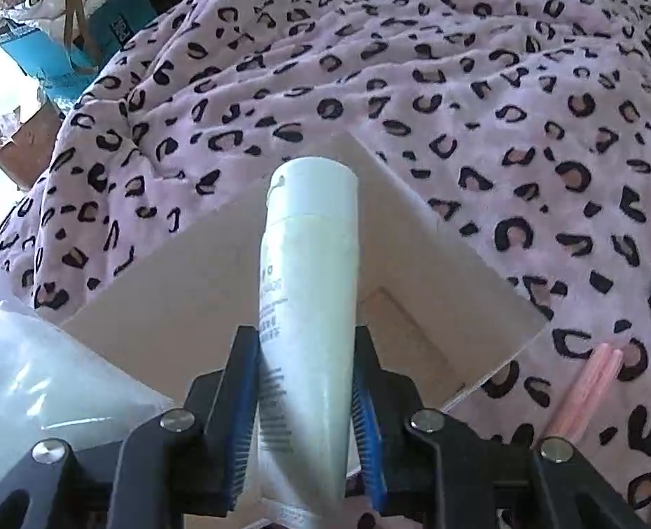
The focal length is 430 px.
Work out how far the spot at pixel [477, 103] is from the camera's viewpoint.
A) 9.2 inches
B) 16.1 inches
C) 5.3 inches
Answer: B) 16.1 inches
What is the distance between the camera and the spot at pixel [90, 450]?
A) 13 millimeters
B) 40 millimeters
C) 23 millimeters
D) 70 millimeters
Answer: D) 70 millimeters
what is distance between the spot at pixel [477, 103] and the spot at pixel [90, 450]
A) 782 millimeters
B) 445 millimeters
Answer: B) 445 millimeters
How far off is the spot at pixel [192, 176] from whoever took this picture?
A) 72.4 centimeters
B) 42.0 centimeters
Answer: B) 42.0 centimeters
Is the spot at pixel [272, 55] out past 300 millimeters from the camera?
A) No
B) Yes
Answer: B) Yes
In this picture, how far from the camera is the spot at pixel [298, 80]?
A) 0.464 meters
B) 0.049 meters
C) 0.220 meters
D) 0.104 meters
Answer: A) 0.464 meters
